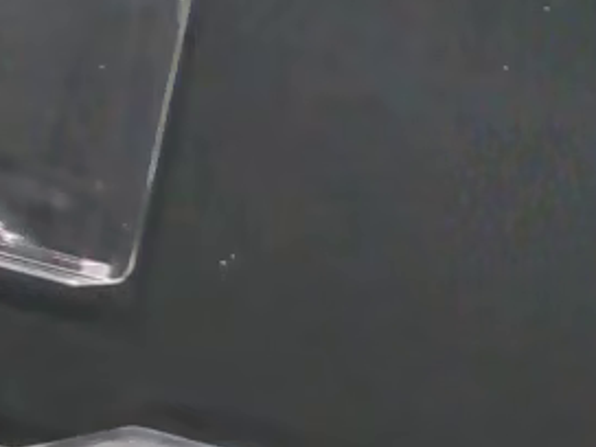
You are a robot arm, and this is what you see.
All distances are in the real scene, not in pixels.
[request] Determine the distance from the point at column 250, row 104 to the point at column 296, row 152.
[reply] about 1.8 centimeters
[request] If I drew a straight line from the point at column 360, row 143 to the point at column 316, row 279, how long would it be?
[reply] about 4.2 centimeters
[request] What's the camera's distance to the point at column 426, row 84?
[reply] about 38.4 centimeters
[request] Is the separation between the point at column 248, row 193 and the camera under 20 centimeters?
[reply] no
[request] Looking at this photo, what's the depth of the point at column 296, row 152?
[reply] about 36.5 centimeters
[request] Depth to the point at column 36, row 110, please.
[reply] about 34.4 centimeters
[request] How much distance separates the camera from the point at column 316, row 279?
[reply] about 35.6 centimeters
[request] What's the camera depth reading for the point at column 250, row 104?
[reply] about 36.5 centimeters
